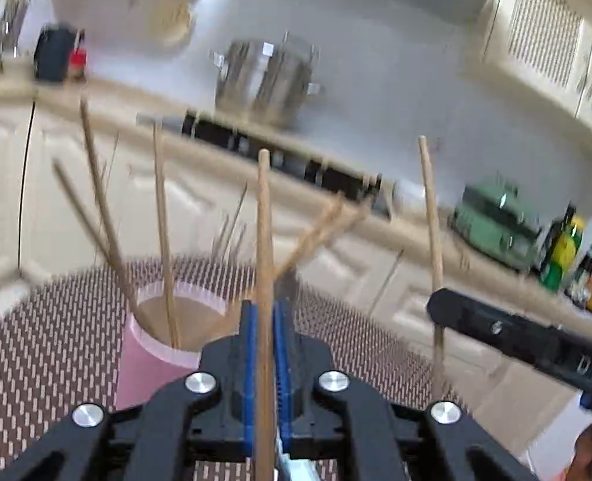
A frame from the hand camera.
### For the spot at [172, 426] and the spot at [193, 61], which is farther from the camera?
The spot at [193, 61].

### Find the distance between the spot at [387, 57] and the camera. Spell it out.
One hundred eighteen centimetres.

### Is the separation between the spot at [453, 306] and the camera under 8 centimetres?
No.

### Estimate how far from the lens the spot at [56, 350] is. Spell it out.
Twenty-six centimetres.

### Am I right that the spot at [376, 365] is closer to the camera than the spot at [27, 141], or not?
Yes.

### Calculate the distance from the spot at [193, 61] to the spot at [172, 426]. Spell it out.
One hundred fifty-one centimetres.

